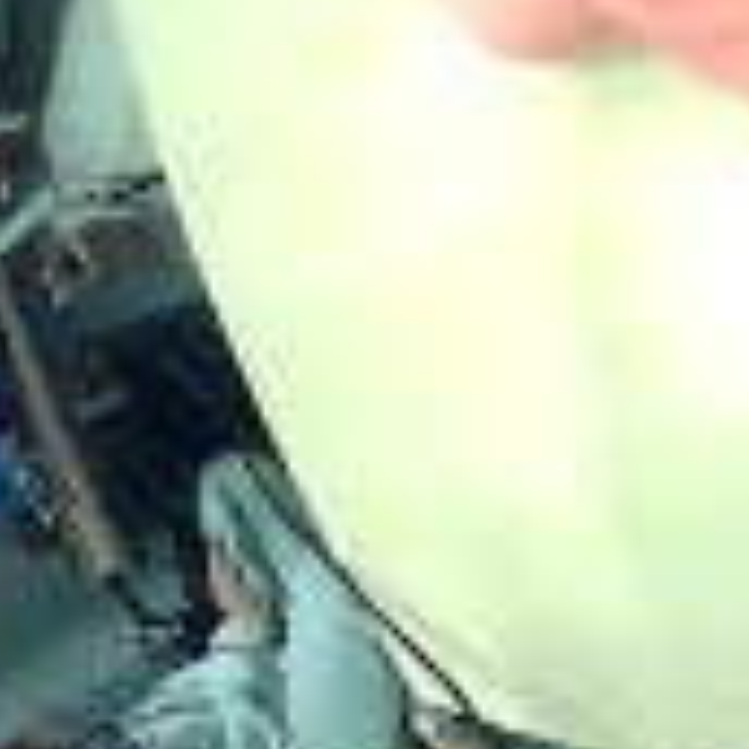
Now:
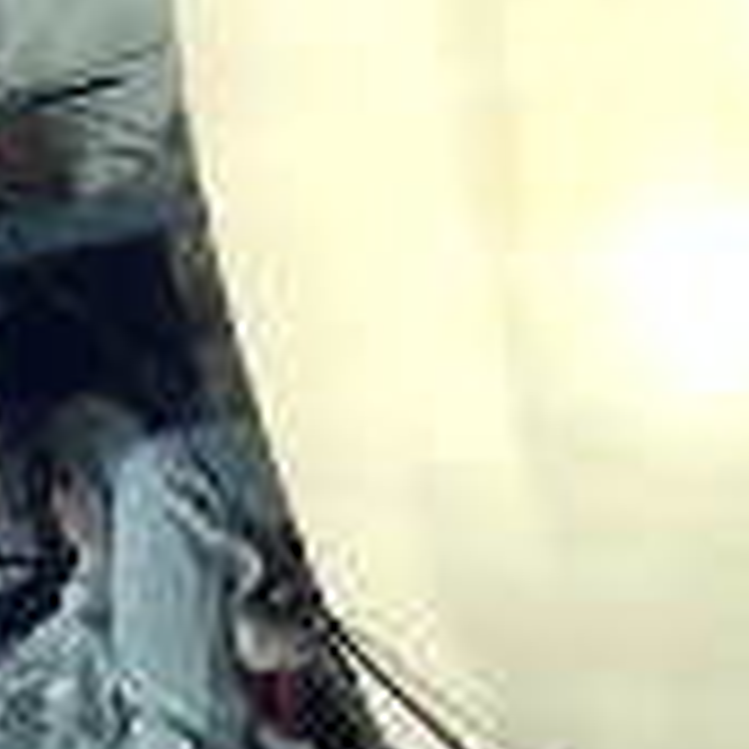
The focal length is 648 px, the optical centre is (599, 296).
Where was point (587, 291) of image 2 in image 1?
[393, 133]
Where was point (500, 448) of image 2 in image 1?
[382, 323]
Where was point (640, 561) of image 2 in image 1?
[512, 409]
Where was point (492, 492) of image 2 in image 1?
[390, 373]
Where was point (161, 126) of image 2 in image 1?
hidden
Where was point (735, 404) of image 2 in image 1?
[524, 194]
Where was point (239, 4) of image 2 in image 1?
[156, 12]
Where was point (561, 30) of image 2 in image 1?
out of view
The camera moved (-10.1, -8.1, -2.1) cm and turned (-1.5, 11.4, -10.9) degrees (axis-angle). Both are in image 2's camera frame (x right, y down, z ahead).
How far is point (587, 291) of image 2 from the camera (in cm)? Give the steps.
In image 1: (393, 133)
Lens distortion: too large to triangulate
Estimated depth ≈ 22.8 cm
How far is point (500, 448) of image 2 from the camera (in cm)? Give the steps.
In image 1: (382, 323)
Lens distortion: small
Corrected for the turn = (382, 323) rotated by (1.5, -11.4, 10.9) degrees = (227, 249)
Parallax in x = 227 - 500 = -273 px
Pixels from centre = 227 - 599 = -372 px
Depth = (focal length · move right - pixels from centre · move ahead) / parallax = (648 · (-10.1) - (-372) · (-2.1)) / (-273) = (-6544.8 - 781.2) / (-273) = -7326 / (-273) = 26.8 cm
